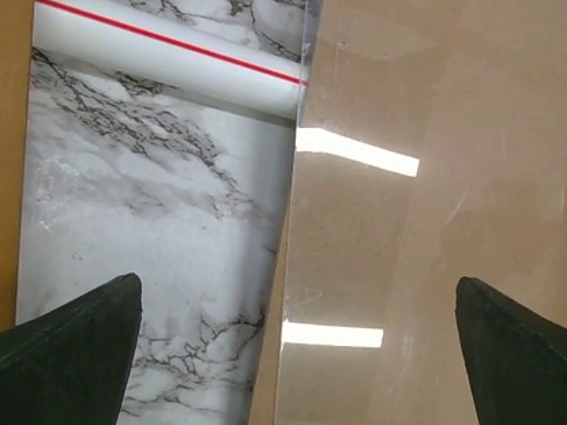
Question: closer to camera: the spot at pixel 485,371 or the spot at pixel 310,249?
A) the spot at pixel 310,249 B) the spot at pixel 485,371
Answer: B) the spot at pixel 485,371

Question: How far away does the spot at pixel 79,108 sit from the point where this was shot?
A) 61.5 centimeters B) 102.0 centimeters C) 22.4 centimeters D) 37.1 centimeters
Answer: C) 22.4 centimeters

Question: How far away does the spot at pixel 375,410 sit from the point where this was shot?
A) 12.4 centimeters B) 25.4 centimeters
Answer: B) 25.4 centimeters

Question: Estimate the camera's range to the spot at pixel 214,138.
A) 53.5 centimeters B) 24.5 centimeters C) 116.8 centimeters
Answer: B) 24.5 centimeters

